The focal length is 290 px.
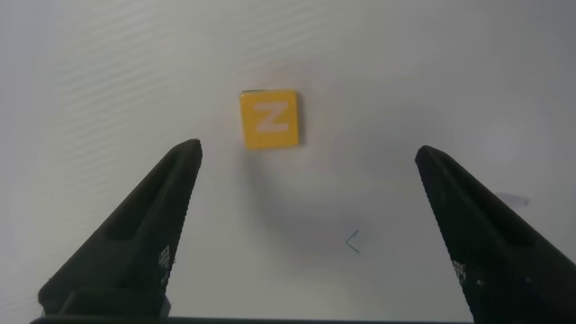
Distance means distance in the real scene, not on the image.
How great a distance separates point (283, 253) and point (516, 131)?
0.16 m

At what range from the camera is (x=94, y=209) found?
0.18 meters

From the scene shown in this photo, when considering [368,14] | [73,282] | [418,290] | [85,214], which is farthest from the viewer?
[418,290]

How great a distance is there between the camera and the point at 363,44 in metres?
0.16

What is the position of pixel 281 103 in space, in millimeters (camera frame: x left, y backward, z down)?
(2, -149, -32)

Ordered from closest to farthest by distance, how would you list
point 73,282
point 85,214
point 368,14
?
point 73,282
point 368,14
point 85,214

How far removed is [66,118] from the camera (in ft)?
0.53

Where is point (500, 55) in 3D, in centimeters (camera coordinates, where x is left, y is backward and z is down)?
(-12.1, -16.2, -6.2)

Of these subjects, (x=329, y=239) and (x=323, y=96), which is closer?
(x=323, y=96)

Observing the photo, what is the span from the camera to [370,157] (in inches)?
6.98

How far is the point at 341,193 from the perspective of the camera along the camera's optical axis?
184 millimetres

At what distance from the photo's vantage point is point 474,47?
0.525ft

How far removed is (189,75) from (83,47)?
0.06 metres

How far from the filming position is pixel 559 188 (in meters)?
0.19

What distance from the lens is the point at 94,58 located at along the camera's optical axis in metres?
0.15

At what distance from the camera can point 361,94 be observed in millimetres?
165

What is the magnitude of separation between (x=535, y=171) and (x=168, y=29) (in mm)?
235

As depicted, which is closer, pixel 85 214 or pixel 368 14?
pixel 368 14

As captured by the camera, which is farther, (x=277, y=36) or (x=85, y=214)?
(x=85, y=214)

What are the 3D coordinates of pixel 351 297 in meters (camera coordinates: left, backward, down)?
(-0.047, -0.209, 0.095)

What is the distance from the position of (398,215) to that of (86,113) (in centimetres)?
19.7

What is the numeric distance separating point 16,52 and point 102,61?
0.140 feet

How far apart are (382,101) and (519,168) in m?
0.10
